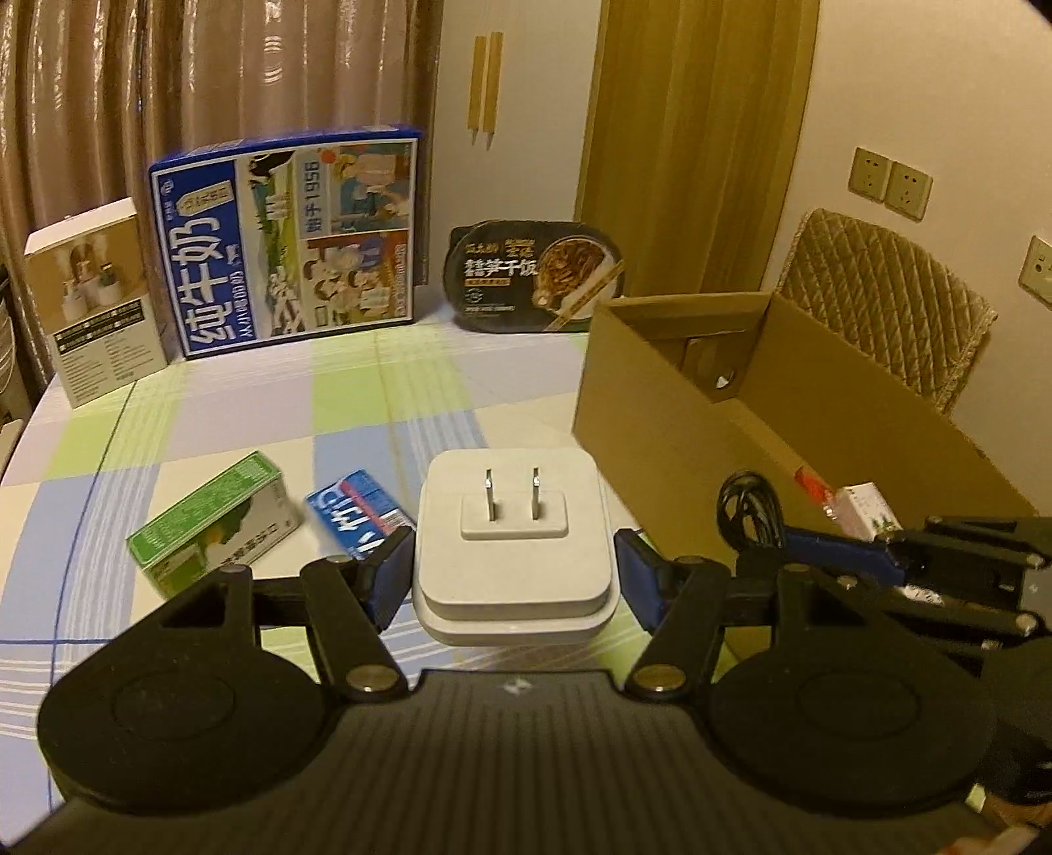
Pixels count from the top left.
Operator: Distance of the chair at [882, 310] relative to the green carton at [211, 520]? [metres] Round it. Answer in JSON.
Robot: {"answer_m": 0.93}
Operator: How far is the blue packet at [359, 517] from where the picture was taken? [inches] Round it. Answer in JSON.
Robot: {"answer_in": 12}
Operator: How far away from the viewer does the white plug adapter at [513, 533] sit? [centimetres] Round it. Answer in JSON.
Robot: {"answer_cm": 13}
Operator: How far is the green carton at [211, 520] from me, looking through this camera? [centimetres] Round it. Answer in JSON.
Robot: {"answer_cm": 25}
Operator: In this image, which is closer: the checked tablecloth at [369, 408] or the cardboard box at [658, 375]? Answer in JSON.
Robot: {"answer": "cardboard box"}
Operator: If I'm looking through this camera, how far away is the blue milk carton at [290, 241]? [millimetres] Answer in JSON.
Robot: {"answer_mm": 439}
